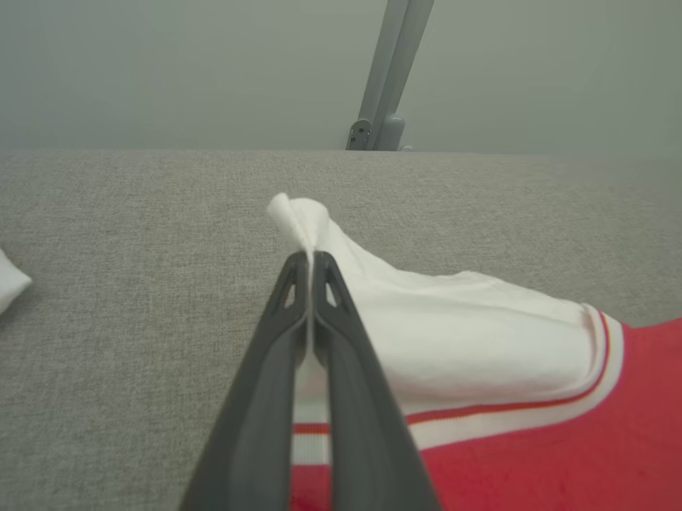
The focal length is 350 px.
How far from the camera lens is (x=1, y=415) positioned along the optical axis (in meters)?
0.101

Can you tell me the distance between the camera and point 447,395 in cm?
13.9

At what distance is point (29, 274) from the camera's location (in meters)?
0.133

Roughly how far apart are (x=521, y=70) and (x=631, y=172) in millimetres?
237

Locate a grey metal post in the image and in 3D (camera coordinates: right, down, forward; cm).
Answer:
(388, 78), at (5.8, -21.7, 42.5)

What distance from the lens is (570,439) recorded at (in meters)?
0.145

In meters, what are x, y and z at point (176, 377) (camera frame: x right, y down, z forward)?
(-0.061, 0.045, 0.123)

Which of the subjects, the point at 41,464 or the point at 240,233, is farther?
the point at 240,233

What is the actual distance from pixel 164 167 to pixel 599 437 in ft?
0.809

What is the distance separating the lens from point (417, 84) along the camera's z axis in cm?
44.7

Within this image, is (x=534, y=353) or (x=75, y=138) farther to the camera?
(x=75, y=138)

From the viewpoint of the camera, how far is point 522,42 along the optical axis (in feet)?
1.467

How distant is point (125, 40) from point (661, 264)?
1.562 ft

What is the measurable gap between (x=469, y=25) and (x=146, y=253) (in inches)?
17.50

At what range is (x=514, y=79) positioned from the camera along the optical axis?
0.485 m

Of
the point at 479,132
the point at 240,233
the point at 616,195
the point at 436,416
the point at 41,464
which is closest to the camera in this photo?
the point at 41,464

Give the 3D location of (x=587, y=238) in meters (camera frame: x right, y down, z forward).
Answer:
(0.152, -0.010, 0.228)

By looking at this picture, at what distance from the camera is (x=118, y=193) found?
0.173 m
